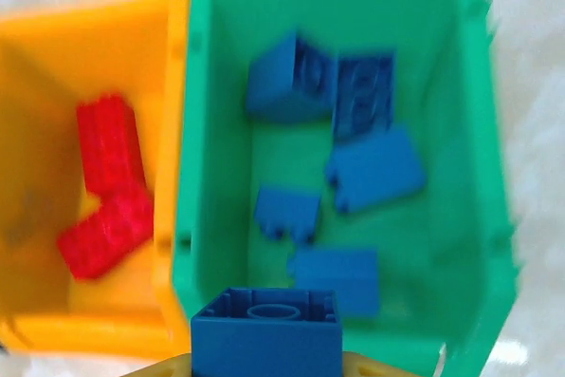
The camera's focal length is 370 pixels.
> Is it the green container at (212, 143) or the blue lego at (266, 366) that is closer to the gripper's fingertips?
The blue lego
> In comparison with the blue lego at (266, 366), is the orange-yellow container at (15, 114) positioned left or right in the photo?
Left
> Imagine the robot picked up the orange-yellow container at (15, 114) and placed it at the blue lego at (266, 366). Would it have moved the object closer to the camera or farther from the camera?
Closer
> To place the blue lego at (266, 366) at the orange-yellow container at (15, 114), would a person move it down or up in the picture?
Up
